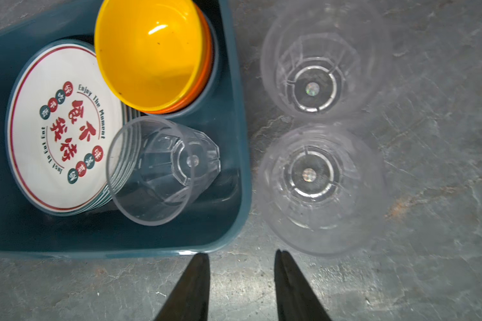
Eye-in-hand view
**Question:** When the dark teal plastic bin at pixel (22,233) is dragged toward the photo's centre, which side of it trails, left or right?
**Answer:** Left.

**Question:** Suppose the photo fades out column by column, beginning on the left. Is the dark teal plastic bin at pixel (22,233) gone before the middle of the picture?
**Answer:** Yes.

